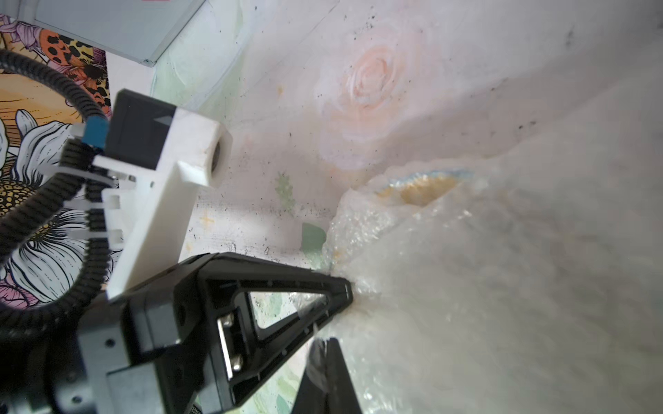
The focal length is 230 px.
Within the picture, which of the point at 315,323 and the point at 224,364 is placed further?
the point at 315,323

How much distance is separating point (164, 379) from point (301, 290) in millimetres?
68

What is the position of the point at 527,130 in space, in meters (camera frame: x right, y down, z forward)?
(0.101, -0.039, 0.117)

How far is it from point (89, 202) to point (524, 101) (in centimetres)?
21.7

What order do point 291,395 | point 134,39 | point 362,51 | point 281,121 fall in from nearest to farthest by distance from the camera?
point 362,51, point 281,121, point 291,395, point 134,39

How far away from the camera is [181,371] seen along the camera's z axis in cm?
9.5

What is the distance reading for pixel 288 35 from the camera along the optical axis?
19.2 cm

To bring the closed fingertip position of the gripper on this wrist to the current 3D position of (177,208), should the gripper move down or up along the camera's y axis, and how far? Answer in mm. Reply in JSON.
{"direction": "up", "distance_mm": 53}

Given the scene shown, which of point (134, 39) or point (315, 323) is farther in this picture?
point (134, 39)

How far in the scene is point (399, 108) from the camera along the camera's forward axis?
0.149 m

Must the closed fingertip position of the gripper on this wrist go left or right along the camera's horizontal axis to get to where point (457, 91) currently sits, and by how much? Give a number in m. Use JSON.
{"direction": "right", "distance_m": 0.074}

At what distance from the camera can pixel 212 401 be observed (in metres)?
0.106

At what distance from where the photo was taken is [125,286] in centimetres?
9.6

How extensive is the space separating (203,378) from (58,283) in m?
0.593

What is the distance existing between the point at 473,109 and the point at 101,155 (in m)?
0.189

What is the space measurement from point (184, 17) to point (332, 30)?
0.667ft

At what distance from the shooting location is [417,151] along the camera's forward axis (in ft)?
0.480

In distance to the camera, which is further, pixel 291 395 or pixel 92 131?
pixel 291 395

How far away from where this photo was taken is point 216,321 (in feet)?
0.357

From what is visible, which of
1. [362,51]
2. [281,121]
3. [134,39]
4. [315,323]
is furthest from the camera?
[134,39]

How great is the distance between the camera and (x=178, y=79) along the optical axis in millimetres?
291

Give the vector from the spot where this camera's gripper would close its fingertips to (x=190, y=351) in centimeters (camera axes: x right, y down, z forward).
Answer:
(-6.0, 0.5, 0.6)

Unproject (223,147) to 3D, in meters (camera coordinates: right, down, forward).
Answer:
(-0.053, -0.033, 0.121)

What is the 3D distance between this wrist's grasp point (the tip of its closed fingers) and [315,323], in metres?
0.040

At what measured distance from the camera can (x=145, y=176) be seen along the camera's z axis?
105 millimetres

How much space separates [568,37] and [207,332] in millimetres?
208

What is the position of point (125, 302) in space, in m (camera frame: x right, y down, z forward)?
(-0.076, 0.031, 0.088)
